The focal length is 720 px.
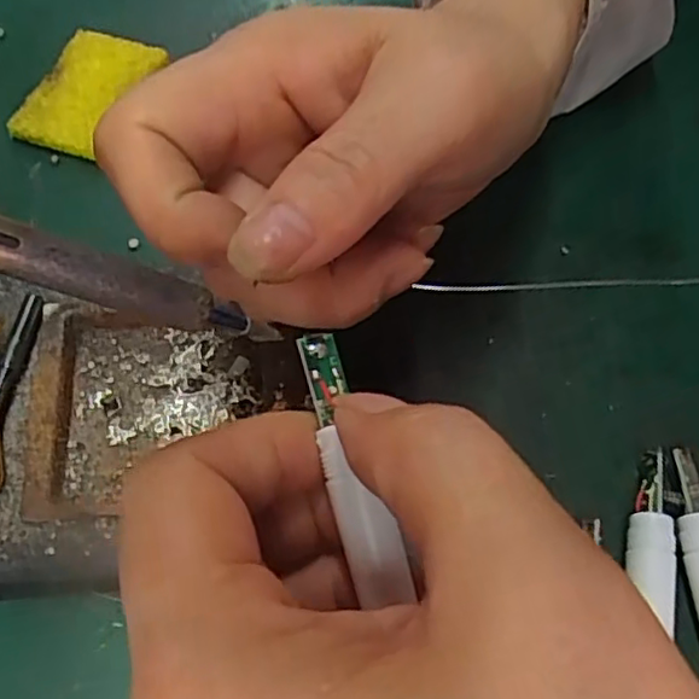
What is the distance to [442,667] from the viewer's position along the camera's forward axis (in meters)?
0.085

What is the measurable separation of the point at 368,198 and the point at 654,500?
0.116 m

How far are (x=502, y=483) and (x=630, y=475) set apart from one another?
12.3 centimetres

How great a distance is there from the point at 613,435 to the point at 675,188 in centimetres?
9.9

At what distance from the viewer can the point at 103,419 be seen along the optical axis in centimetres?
21.0

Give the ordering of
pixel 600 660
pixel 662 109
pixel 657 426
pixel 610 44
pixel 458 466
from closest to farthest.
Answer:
pixel 600 660 → pixel 458 466 → pixel 657 426 → pixel 610 44 → pixel 662 109

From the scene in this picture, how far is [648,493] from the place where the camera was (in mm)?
198

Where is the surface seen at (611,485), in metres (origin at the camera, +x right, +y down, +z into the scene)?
(0.074, 0.039, 0.208)

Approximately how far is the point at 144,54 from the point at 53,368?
0.459 feet

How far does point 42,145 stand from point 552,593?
9.73 inches

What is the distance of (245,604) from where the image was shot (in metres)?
0.092

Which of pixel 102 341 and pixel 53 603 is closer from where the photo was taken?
pixel 53 603

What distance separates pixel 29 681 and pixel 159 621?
115 mm

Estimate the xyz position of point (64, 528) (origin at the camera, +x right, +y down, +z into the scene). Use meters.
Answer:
(-0.076, 0.048, 0.185)

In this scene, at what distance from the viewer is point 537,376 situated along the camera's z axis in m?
0.225

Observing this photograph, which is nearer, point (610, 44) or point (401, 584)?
point (401, 584)

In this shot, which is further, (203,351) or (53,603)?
(203,351)

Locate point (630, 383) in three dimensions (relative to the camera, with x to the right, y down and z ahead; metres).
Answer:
(0.084, 0.011, 0.223)

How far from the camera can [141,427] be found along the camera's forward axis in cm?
20.7

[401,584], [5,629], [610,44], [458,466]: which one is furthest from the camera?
[610,44]

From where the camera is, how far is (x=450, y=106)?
0.154 metres

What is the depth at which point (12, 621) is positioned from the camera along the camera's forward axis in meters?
0.183

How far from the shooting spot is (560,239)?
251 millimetres
